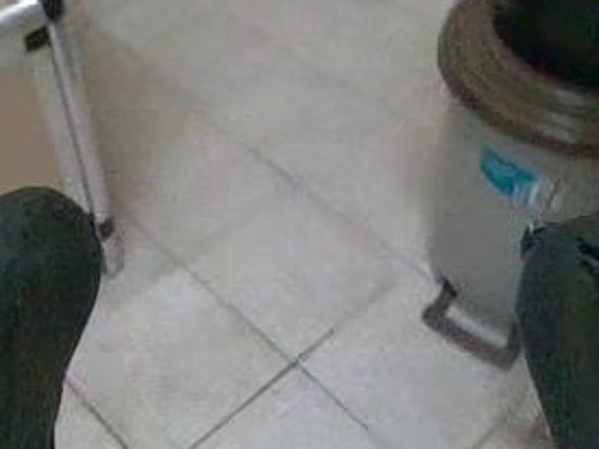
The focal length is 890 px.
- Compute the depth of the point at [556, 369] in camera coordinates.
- 0.094 meters from the camera.
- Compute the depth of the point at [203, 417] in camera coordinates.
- 0.916 meters from the camera.
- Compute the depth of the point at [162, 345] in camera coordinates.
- 0.967 meters from the camera.
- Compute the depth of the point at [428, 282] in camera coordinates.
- 1.027 meters from the camera.
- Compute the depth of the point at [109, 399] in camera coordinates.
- 0.924 meters from the camera.
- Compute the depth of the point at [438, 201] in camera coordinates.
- 0.957 meters from the camera.
